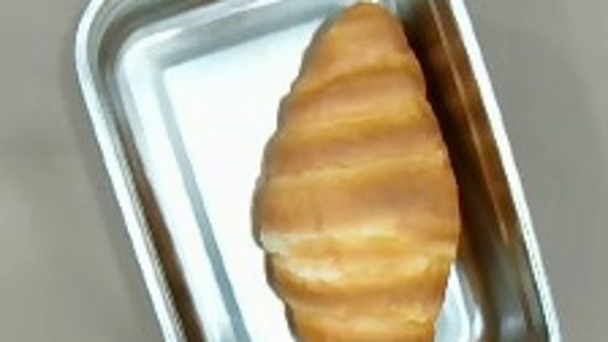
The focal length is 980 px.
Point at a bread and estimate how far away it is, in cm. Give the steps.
Position in the image: (356, 210)
Edge pixels: (261, 241), (454, 185)
Size in the image = sqrt((454 - 261)^2 + (241 - 185)^2) = 201 px
True size ≈ 6.9 cm
Distance = focal length * true size / size in the image = 980 * 6.9 / 201 = 33.6 cm
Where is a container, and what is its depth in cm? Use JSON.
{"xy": [194, 39], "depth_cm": 35.6}
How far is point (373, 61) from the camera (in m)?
0.328
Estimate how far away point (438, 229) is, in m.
0.321
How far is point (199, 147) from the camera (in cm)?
36.0
